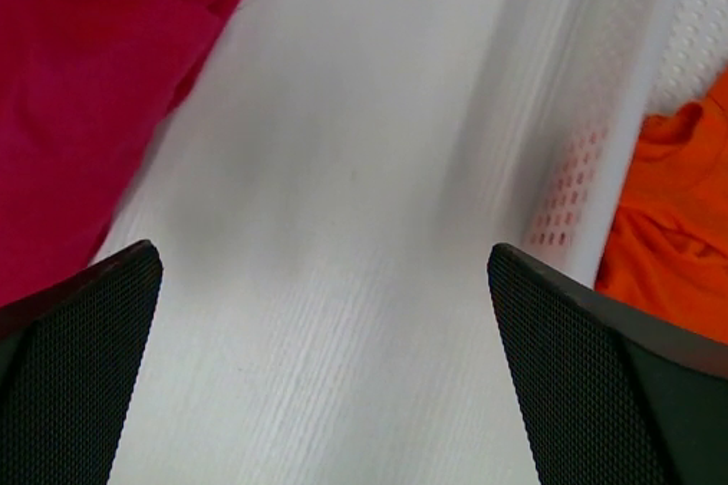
Operator: how much further does the gripper need to advance to be level with the cloth at (x=697, y=246)
Say it as you would aloud.
Robot: eight centimetres
Operator: For the cloth at (x=697, y=246), what's the left/right correction for the gripper? Say it as you would aloud.
Robot: right by nineteen centimetres
